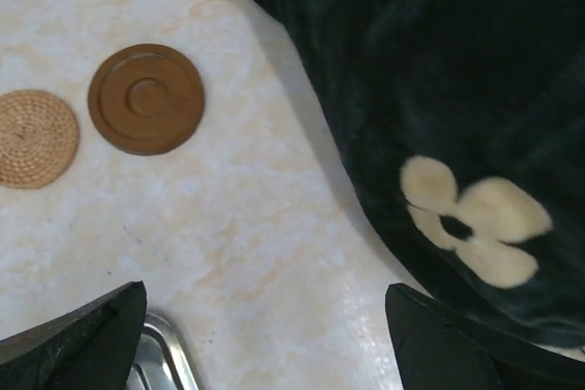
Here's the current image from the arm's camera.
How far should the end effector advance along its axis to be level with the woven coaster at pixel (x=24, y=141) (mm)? Approximately 230 mm
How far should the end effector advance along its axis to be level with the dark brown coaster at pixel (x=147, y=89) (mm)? Approximately 274 mm
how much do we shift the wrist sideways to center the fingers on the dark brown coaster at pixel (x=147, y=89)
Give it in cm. Left by 11.7 cm
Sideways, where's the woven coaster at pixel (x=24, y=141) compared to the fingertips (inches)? Left by 9.0 in
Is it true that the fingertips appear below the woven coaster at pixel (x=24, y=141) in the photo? Yes
